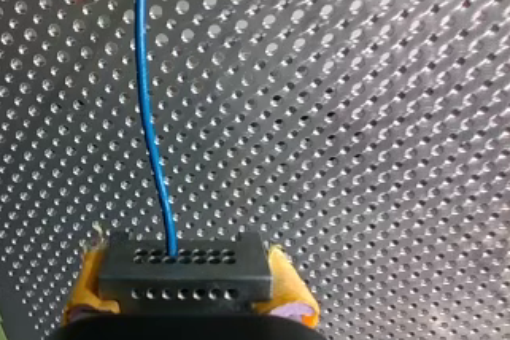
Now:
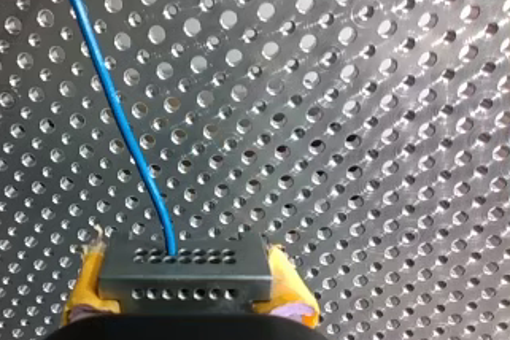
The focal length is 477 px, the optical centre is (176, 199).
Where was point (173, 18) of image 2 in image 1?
[206, 51]
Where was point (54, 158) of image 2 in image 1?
[112, 147]
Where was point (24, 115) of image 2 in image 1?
[91, 116]
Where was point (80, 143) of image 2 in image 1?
[132, 137]
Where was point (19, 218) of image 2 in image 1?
[82, 190]
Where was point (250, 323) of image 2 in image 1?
on the gripper
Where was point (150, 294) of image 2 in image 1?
moved
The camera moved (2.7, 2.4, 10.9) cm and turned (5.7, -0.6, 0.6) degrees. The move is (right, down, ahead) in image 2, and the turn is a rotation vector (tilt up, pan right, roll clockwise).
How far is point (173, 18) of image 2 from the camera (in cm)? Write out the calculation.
In image 1: (206, 51)
Lens distortion: small
Corrected for the turn = (206, 51) rotated by (-5.7, 0.6, -0.6) degrees = (209, 101)
Shift in y = 101 − 18 = 83 px
Pixels from centre = 101 − 199 = -98 px
Depth = (focal length × move down − pixels from centre × move ahead) / shift = (477 × 2.4 − (-98) × 10.9) / 83 = (1144.8 − (-1068.2)) / 83 = 2213 / 83 = 26.7 cm
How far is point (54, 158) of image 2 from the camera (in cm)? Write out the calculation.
In image 1: (112, 147)
Lens distortion: small
Corrected for the turn = (112, 147) rotated by (-5.7, 0.6, -0.6) degrees = (117, 195)
Shift in x = 117 − 54 = 63 px
Pixels from centre = 117 − 176 = -59 px
Depth = (focal length × move right − pixels from centre × move ahead) / shift = (477 × 2.7 − (-59) × 10.9) / 63 = (1287.9 − (-643.1)) / 63 = 1931 / 63 = 30.7 cm
